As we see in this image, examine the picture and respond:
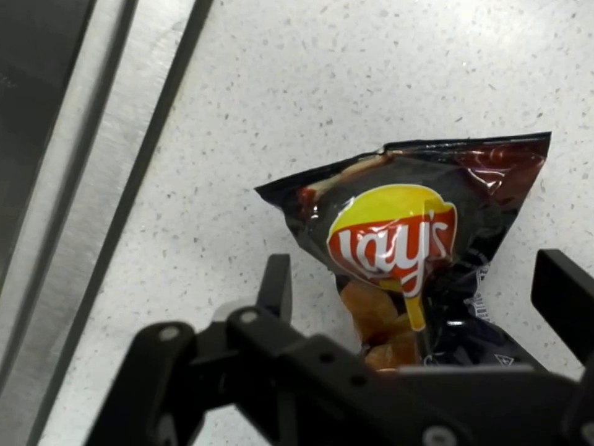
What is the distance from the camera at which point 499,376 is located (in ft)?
0.295

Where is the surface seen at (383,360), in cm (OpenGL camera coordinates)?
(4.2, -6.7, -21.7)

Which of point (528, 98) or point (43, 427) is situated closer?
point (528, 98)

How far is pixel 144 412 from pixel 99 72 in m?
0.192

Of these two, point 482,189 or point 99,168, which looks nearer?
point 482,189

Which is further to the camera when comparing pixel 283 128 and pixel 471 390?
pixel 283 128

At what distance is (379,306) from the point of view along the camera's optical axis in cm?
22.0

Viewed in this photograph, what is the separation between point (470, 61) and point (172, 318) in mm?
211

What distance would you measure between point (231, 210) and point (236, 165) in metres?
0.025

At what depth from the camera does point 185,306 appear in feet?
0.863

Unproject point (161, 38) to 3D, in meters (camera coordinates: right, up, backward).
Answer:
(-0.064, 0.088, -0.218)

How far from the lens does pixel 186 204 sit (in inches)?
9.63

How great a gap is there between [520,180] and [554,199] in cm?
6.4

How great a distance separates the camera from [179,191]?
24.3cm

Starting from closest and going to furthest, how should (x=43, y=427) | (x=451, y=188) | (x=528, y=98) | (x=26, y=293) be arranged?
(x=451, y=188)
(x=528, y=98)
(x=26, y=293)
(x=43, y=427)

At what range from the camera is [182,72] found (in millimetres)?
224

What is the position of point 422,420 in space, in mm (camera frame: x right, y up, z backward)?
(20, -31, -71)

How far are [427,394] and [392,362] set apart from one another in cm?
13.3

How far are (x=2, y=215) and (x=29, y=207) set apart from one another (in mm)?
172

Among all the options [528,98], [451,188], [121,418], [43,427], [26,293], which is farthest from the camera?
[43,427]

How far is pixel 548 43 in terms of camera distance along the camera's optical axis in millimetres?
208

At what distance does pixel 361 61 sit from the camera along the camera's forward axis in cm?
21.7

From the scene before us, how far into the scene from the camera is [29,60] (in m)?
0.354
